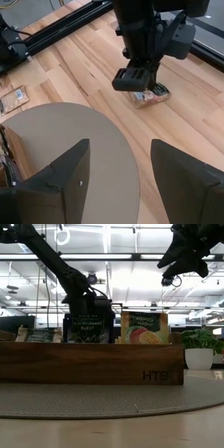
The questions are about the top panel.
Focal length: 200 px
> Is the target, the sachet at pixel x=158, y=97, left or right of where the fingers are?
Right.
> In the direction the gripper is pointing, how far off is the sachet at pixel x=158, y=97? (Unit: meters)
0.285 meters.
